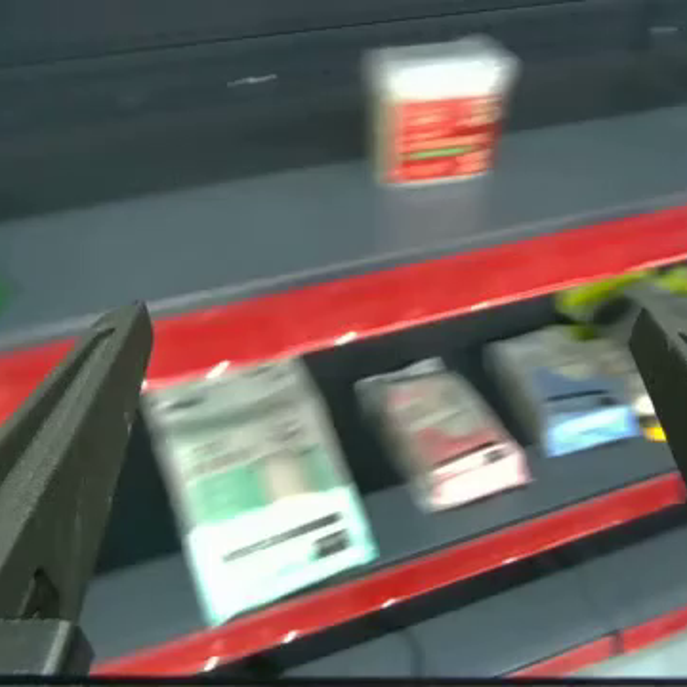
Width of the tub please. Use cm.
9.4 centimeters

